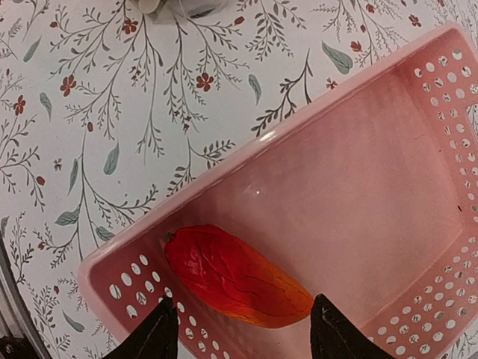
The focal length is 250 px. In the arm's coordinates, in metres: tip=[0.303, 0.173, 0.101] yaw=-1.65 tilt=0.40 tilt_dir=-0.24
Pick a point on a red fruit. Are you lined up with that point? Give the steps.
Red fruit: at (229, 276)
Where the gripper would land: (236, 262)
Offset right in the image: about -0.005 m
Offset up in the image: about -0.007 m
Image right, in the arm's axes = (cos(yaw), sin(yaw)) = (cos(-1.65), sin(-1.65)) = (-0.079, -0.997)
Image up, in the arm's axes = (-sin(yaw), cos(yaw)) = (0.997, -0.079)
Move = offset right * image right + offset up * image up = -0.005 * (-0.079, -0.997) + (-0.007) * (0.997, -0.079) = (-0.007, 0.006) m
Goal = tip + move = (0.303, 0.173) + (-0.007, 0.006) = (0.296, 0.179) m
Length of the move = sqrt((-0.007)^2 + 0.006^2) = 0.009 m
Lined up (within 0.02 m)? 0.009 < 0.02, so yes
